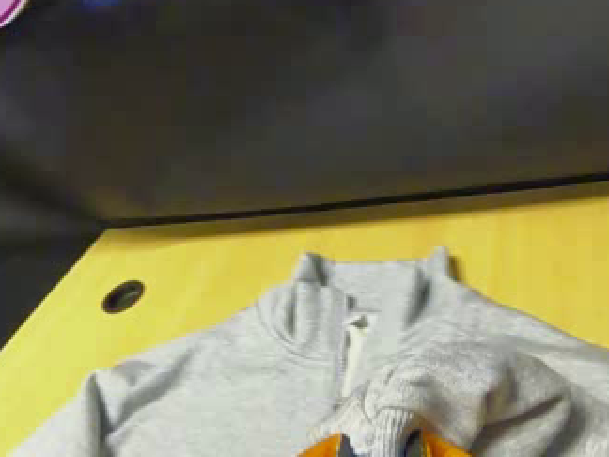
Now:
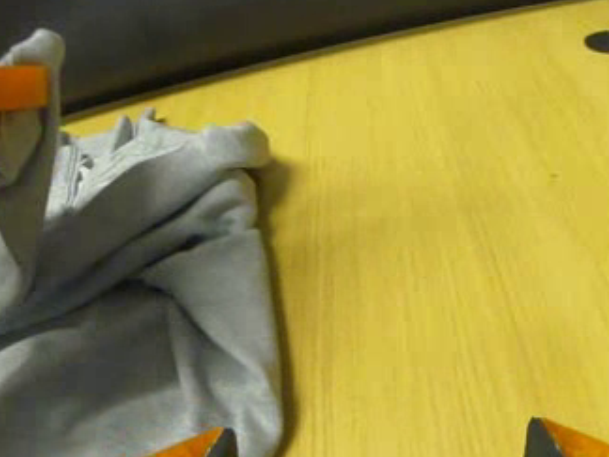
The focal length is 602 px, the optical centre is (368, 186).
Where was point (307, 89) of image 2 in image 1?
out of view
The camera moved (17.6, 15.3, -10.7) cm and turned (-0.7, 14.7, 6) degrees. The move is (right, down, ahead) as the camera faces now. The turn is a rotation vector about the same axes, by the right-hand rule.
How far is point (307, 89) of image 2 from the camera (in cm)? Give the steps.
In image 1: out of view, so can't triangulate
Estimated depth ≈ 61.5 cm
